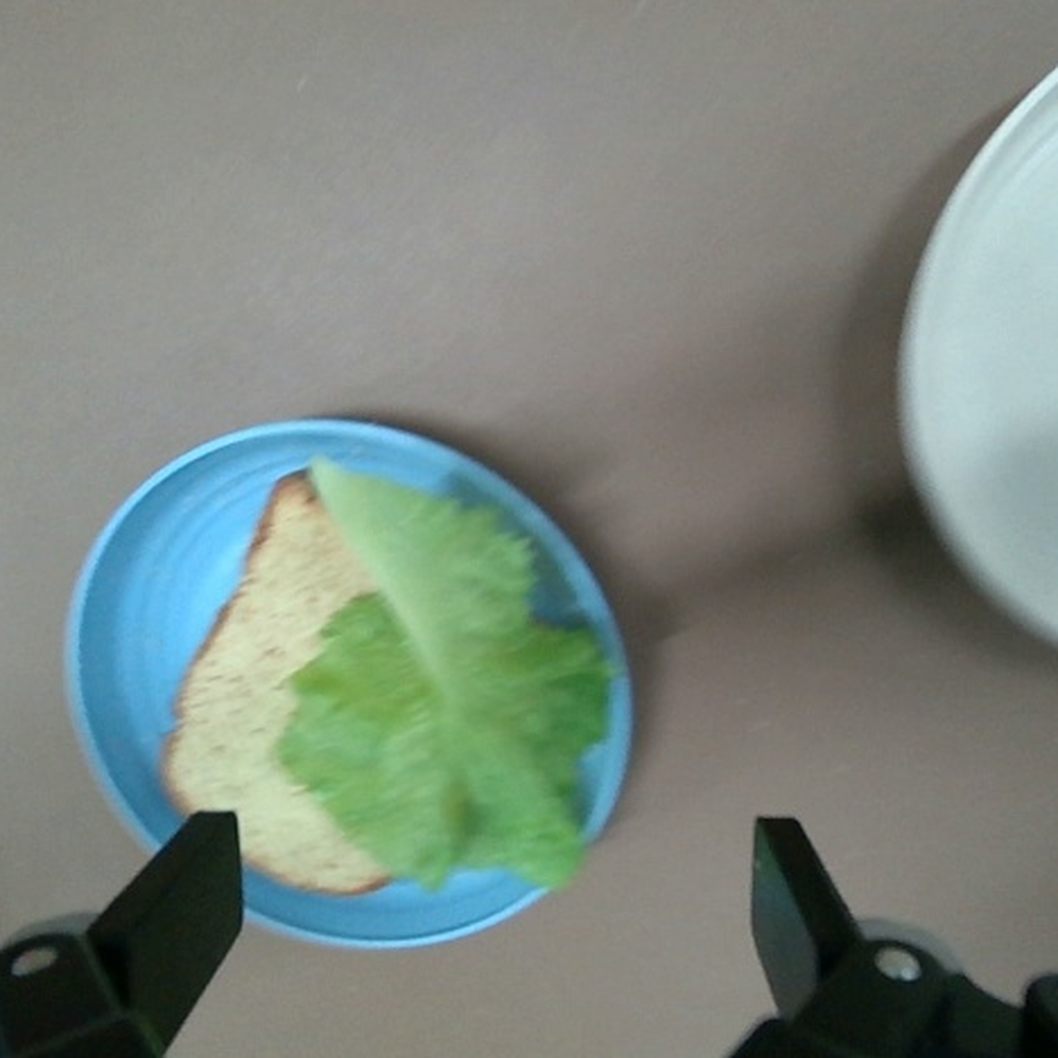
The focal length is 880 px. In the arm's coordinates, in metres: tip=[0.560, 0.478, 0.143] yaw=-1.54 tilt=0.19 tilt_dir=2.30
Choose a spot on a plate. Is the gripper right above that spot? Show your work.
Plate: at (152, 595)
Going straight down, the gripper lands at: (585, 607)
Error right in the image ≈ -0.160 m
Error up in the image ≈ -0.004 m
Image right, in the arm's axes = (cos(yaw), sin(yaw)) = (cos(-1.54), sin(-1.54)) = (0.031, -1.000)
Image up, in the arm's axes = (-sin(yaw), cos(yaw)) = (1.000, 0.031)
Move = error right × image right + error up × image up = -0.160 × (0.031, -1.000) + (-0.004) × (1.000, 0.031) = (-0.009, 0.160) m
Goal = tip + move = (0.560, 0.478) + (-0.009, 0.160) = (0.551, 0.638) m
Distance to move = √((-0.009)² + 0.160²) = 0.160 m
Lined up (within 0.02 m)? 0.160 ≥ 0.02, so no
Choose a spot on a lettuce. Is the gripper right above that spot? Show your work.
Lettuce: at (444, 708)
Going straight down, the gripper lands at: (585, 607)
Error right in the image ≈ -0.041 m
Error up in the image ≈ -0.024 m
Image right, in the arm's axes = (cos(yaw), sin(yaw)) = (cos(-1.54), sin(-1.54)) = (0.031, -1.000)
Image up, in the arm's axes = (-sin(yaw), cos(yaw)) = (1.000, 0.031)
Move = error right × image right + error up × image up = -0.041 × (0.031, -1.000) + (-0.024) × (1.000, 0.031) = (-0.025, 0.040) m
Goal = tip + move = (0.560, 0.478) + (-0.025, 0.040) = (0.535, 0.518) m
Distance to move = √((-0.025)² + 0.040²) = 0.047 m
Lined up (within 0.02 m)? 0.047 ≥ 0.02, so no
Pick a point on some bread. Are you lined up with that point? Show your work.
Bread: at (252, 672)
Going straight down, the gripper lands at: (585, 607)
Error right in the image ≈ -0.118 m
Error up in the image ≈ -0.027 m
Image right, in the arm's axes = (cos(yaw), sin(yaw)) = (cos(-1.54), sin(-1.54)) = (0.031, -1.000)
Image up, in the arm's axes = (-sin(yaw), cos(yaw)) = (1.000, 0.031)
Move = error right × image right + error up × image up = -0.118 × (0.031, -1.000) + (-0.027) × (1.000, 0.031) = (-0.031, 0.117) m
Goal = tip + move = (0.560, 0.478) + (-0.031, 0.117) = (0.529, 0.595) m
Distance to move = √((-0.031)² + 0.117²) = 0.121 m
Lined up (within 0.02 m)? 0.121 ≥ 0.02, so no
